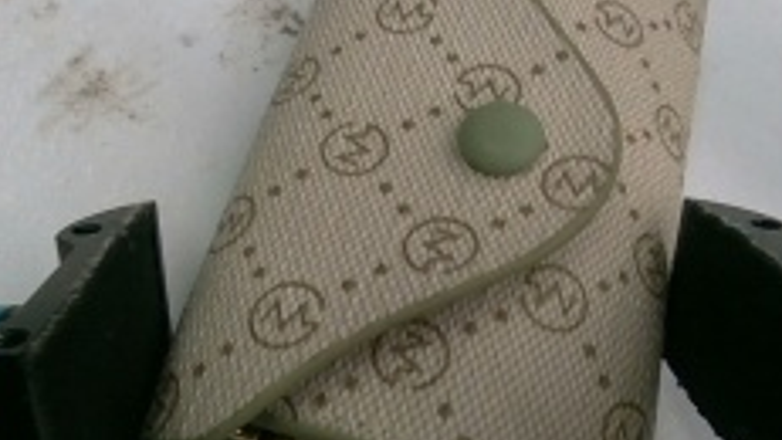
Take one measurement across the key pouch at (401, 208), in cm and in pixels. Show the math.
True span ≈ 5.3 cm
Opposite edges: (243, 170), (664, 272)
Span in pixels = √((664 − 243)² + (272 − 170)²) = 433 px
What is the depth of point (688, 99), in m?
0.111
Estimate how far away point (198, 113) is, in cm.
12.7
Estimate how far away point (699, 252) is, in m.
0.086
